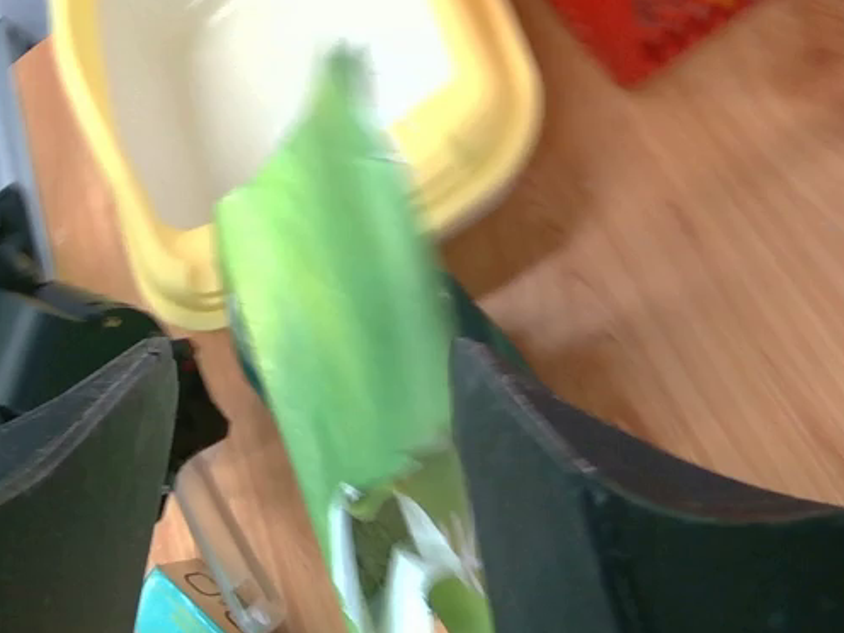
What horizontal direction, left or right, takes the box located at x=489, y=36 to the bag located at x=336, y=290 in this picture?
left
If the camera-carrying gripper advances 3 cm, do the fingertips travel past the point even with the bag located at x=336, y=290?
no
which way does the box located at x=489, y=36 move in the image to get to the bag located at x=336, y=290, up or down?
down
